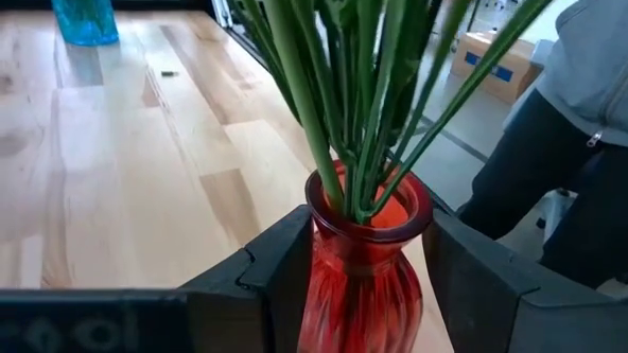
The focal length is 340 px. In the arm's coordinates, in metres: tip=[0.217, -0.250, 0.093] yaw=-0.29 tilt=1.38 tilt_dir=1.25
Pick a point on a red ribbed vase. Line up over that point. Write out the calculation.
Red ribbed vase: pixel (364, 258)
Spot straight below the gripper: (373, 224)
Gap right in the picture ≈ -0.003 m
Gap up in the picture ≈ -0.017 m
Picture right, in the arm's axes = (cos(yaw), sin(yaw)) = (cos(-0.29), sin(-0.29)) = (0.958, -0.286)
Picture up, in the arm's axes = (-sin(yaw), cos(yaw)) = (0.286, 0.958)
Move = gap right · picture right + gap up · picture up = -0.003 · (0.958, -0.286) + (-0.017) · (0.286, 0.958) = (-0.008, -0.015) m
Goal = tip + move = (0.217, -0.250) + (-0.008, -0.015) = (0.209, -0.265) m
Length of the move = √((-0.008)² + (-0.015)²) = 0.017 m
Already lined up (within 0.02 m)? 0.017 < 0.02, so yes
